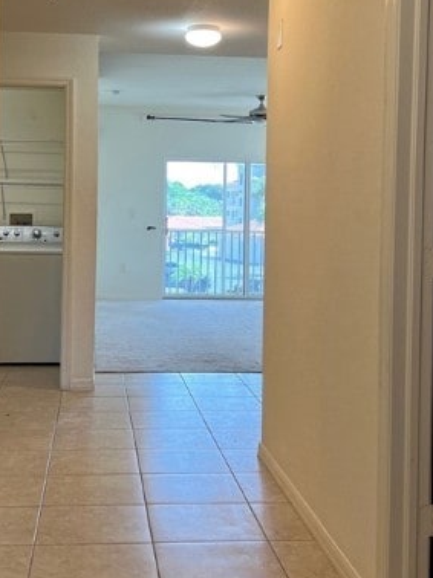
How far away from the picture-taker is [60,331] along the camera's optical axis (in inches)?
202

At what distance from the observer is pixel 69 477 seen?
3087mm

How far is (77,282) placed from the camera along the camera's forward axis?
4.53m

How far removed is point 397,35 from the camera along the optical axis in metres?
1.85

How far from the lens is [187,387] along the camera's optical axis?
4.79 meters

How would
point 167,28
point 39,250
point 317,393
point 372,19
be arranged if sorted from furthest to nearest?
point 39,250 > point 167,28 > point 317,393 > point 372,19

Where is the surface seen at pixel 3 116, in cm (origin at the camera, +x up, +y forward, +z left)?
(147, 564, 182)

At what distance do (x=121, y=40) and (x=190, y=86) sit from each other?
3008 mm

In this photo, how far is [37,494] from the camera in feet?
9.48

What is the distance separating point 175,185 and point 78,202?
16.5ft

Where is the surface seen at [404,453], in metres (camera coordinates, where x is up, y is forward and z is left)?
(-0.44, 1.96, -0.51)

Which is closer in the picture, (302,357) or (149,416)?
(302,357)

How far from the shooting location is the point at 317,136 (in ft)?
8.40

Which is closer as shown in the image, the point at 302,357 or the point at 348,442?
the point at 348,442

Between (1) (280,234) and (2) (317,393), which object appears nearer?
(2) (317,393)

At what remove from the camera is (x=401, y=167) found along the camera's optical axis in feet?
6.19

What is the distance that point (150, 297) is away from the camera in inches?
369

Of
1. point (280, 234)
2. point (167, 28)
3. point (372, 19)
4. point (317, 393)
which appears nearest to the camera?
point (372, 19)

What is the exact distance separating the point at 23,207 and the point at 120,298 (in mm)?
3501

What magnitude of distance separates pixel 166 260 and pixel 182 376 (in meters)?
4.55

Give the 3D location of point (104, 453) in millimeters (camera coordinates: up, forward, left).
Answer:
(-800, 3425, 554)

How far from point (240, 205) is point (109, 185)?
1.90 meters

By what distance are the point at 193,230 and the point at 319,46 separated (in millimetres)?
7168
